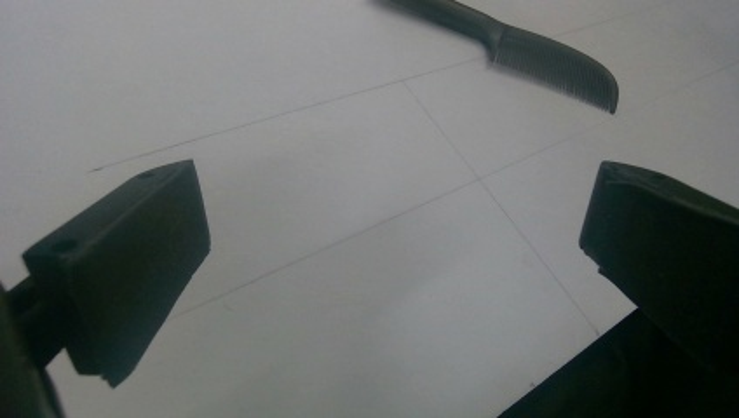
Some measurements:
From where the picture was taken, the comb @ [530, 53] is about 29.8 cm away.
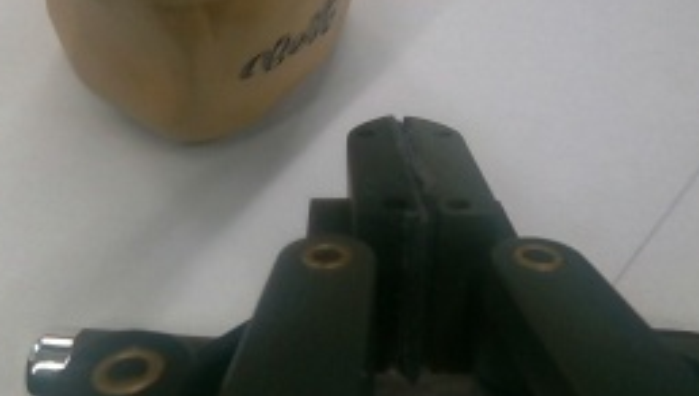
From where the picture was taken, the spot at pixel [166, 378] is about 6.2 cm away.
